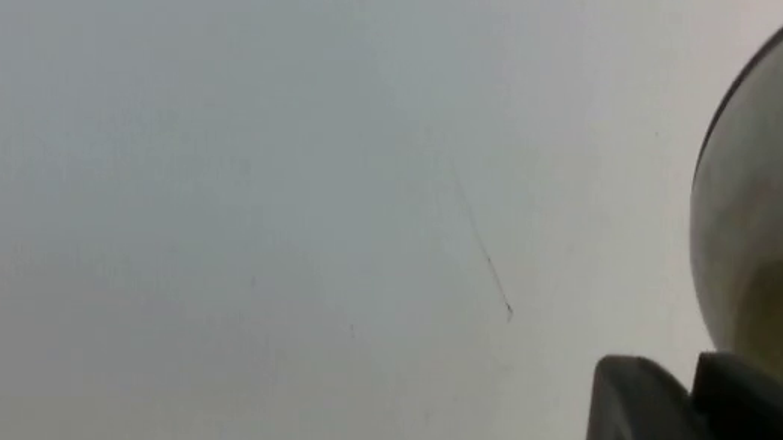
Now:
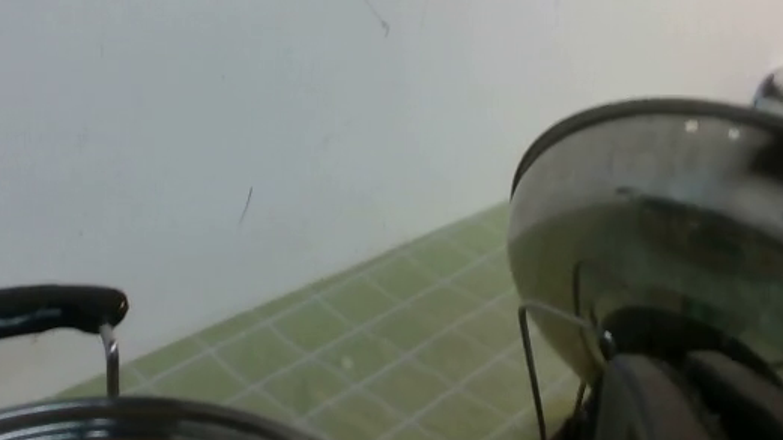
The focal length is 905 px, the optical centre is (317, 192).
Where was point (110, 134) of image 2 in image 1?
[232, 366]
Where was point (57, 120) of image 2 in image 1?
[190, 343]
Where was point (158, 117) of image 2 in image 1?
[279, 359]
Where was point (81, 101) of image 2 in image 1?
[216, 329]
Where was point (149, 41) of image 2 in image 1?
[292, 284]
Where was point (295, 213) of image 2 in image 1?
out of view
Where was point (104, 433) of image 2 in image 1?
out of view
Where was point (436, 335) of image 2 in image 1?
out of view
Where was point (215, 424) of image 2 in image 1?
out of view
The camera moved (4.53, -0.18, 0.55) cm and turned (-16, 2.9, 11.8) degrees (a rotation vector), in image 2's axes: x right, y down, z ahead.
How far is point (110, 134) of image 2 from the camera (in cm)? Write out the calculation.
In image 1: (232, 366)
Lens distortion: small
Without the rotation = (232, 366) rotated by (16, -2.9, -11.8) degrees = (199, 131)
Parallax in x = 199 - 110 = 89 px
Pixels from centre = 199 - 317 = -118 px
Depth = (focal length × move right - pixels from centre × move ahead) / parallax = (905 × 4.53 - (-118) × 0.55) / 89 = (4099.65 - (-64.9)) / 89 = 4164.55 / 89 = 46.8 cm
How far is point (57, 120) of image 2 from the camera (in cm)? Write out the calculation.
In image 1: (190, 343)
Lens distortion: small
Without the rotation = (190, 343) rotated by (16, -2.9, -11.8) degrees = (152, 118)
Parallax in x = 152 - 57 = 95 px
Pixels from centre = 152 - 317 = -165 px
Depth = (focal length × move right - pixels from centre × move ahead) / parallax = (905 × 4.53 - (-165) × 0.55) / 95 = (4099.65 - (-90.75)) / 95 = 4190.4 / 95 = 44.1 cm
